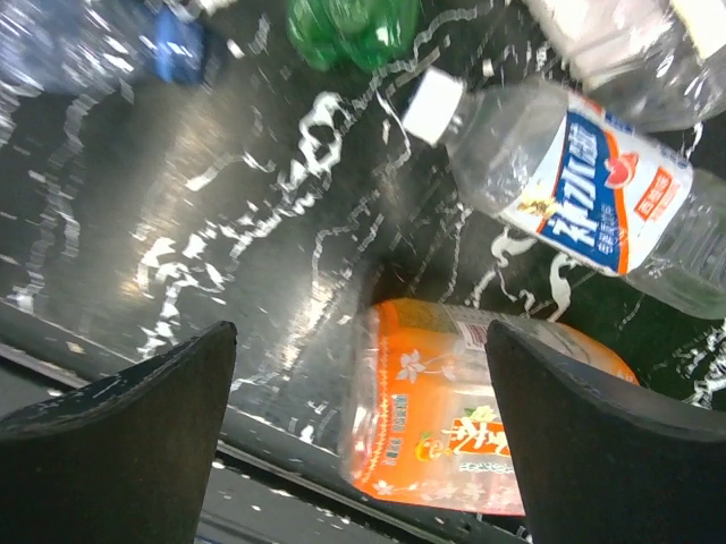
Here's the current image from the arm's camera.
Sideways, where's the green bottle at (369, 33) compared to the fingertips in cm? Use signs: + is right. 0.3
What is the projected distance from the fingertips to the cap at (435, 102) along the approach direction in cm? 10.8
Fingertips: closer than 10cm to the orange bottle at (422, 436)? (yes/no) yes
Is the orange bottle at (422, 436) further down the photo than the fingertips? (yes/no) yes
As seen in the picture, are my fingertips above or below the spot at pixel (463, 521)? above
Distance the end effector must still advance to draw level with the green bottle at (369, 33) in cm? 11.4
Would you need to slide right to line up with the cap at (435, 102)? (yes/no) yes
